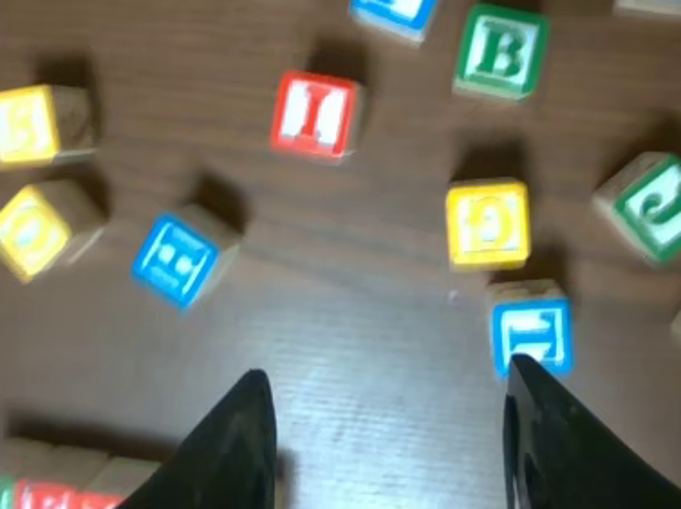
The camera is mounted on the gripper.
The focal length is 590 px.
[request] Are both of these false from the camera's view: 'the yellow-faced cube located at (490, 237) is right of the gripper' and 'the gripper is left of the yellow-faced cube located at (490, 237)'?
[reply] no
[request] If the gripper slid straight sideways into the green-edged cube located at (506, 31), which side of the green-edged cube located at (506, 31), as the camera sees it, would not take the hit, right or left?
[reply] right
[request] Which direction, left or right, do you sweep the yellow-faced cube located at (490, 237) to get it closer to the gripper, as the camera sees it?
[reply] left
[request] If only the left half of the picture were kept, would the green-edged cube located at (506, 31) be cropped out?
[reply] yes
